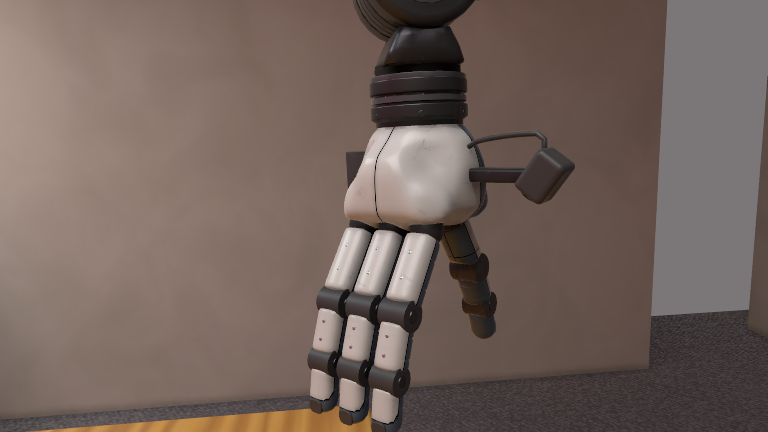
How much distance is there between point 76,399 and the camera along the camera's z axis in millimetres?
2364

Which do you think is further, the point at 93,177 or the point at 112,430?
the point at 93,177

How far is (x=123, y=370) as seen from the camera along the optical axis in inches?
93.30

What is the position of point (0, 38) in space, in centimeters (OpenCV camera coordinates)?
(-149.8, -69.3, 212.2)

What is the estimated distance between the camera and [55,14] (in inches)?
83.96

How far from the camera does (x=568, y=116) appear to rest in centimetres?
244.0

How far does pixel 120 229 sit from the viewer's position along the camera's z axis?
2.28 m

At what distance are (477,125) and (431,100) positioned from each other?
2.15 meters

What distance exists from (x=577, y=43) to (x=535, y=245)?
0.92 meters

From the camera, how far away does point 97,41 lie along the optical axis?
2.17 m

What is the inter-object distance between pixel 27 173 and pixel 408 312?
242.6cm

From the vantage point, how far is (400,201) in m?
0.30

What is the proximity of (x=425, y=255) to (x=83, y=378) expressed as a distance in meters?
2.54

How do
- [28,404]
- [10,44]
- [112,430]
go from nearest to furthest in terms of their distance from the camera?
[112,430] → [10,44] → [28,404]

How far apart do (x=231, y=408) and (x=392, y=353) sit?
2.34 metres

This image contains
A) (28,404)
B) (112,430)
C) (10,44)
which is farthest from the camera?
(28,404)

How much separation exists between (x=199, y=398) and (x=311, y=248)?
84.3 centimetres

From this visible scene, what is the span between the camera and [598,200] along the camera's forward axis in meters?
2.52

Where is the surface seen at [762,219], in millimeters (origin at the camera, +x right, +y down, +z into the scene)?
(2108, 19, 3026)

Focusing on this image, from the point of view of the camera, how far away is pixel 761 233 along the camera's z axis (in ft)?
9.96

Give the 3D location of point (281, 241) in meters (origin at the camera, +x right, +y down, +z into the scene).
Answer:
(-0.447, 0.111, 2.369)

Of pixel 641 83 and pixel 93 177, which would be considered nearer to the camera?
pixel 93 177

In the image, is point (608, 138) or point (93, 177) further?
point (608, 138)
